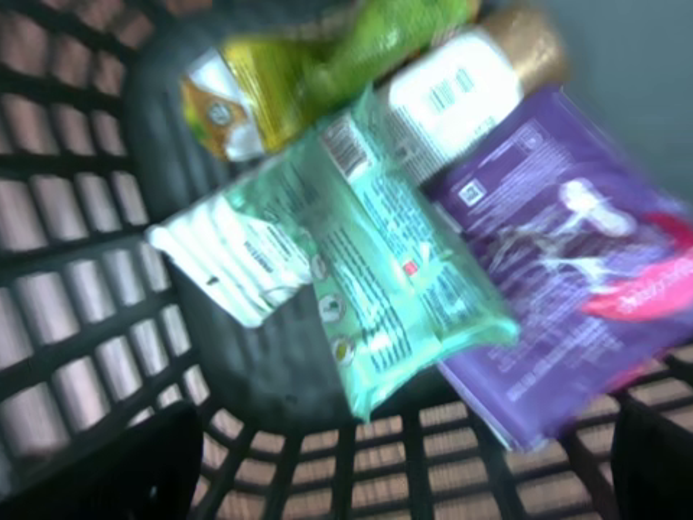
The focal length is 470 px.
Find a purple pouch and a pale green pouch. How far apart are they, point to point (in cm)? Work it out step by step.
Purple pouch: at (617, 280), depth ≈ 18.4 cm
Pale green pouch: at (407, 295), depth ≈ 17.5 cm
Gap across the image ≈ 8.3 cm
Depth gap = 18.4 - 17.5 = 0.9 cm
Distance = sqrt(gap across the image^2 + depth gap^2) = sqrt(8.3^2 + 0.9^2) = 8.3 cm
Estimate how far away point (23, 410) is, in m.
0.157
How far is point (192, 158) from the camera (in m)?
0.256
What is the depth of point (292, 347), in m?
0.278
